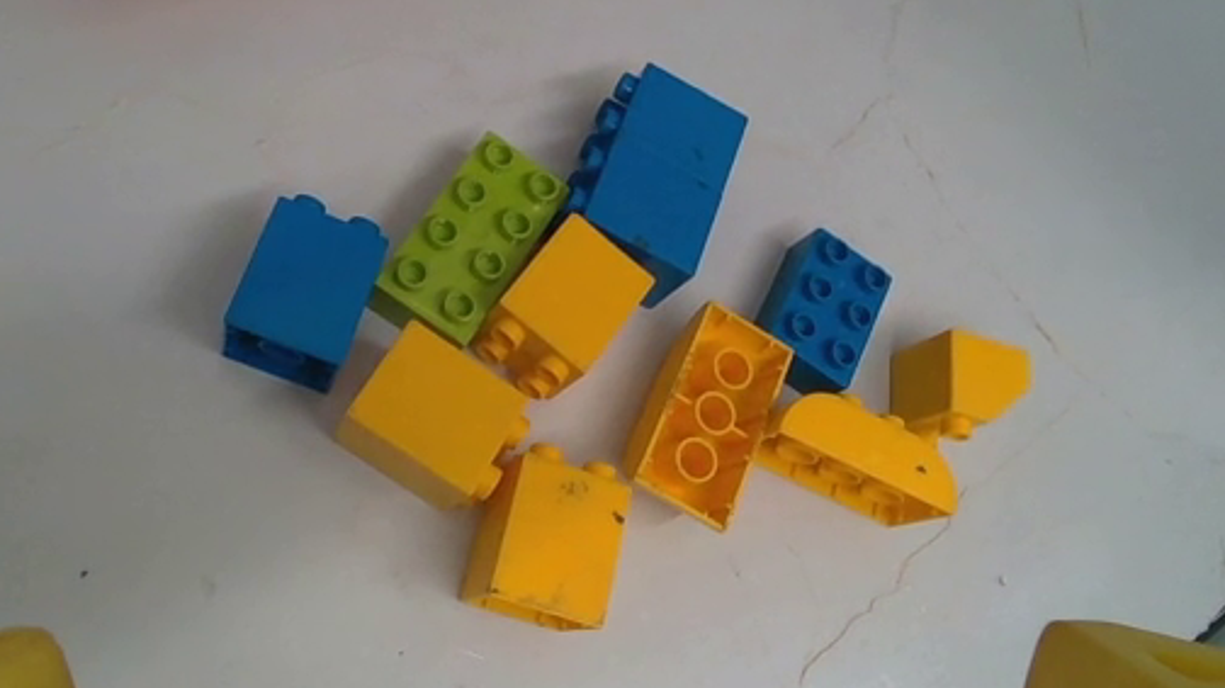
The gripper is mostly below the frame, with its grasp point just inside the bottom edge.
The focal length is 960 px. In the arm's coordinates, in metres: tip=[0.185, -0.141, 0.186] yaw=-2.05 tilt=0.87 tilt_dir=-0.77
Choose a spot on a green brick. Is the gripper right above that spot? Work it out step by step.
Green brick: at (463, 258)
Going straight down, the gripper lands at: (331, 686)
Offset right in the image ≈ 0.027 m
Offset up in the image ≈ 0.115 m
Image right, in the arm's axes = (cos(yaw), sin(yaw)) = (cos(-2.05), sin(-2.05)) = (-0.461, -0.887)
Image up, in the arm's axes = (-sin(yaw), cos(yaw)) = (0.887, -0.461)
Move = offset right * image right + offset up * image up = 0.027 * (-0.461, -0.887) + 0.115 * (0.887, -0.461) = (0.090, -0.077) m
Goal = tip + move = (0.185, -0.141) + (0.090, -0.077) = (0.275, -0.218) m
Distance to move = sqrt(0.090^2 + (-0.077)^2) = 0.118 m
Lined up (within 0.02 m)? 0.118 >= 0.02, so no
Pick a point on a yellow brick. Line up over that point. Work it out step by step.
Yellow brick: at (436, 419)
Going straight down, the gripper lands at: (331, 686)
Offset right in the image ≈ 0.018 m
Offset up in the image ≈ 0.065 m
Image right, in the arm's axes = (cos(yaw), sin(yaw)) = (cos(-2.05), sin(-2.05)) = (-0.461, -0.887)
Image up, in the arm's axes = (-sin(yaw), cos(yaw)) = (0.887, -0.461)
Move = offset right * image right + offset up * image up = 0.018 * (-0.461, -0.887) + 0.065 * (0.887, -0.461) = (0.049, -0.046) m
Goal = tip + move = (0.185, -0.141) + (0.049, -0.046) = (0.234, -0.187) m
Distance to move = sqrt(0.049^2 + (-0.046)^2) = 0.067 m
Already lined up (within 0.02 m)? 0.067 >= 0.02, so no
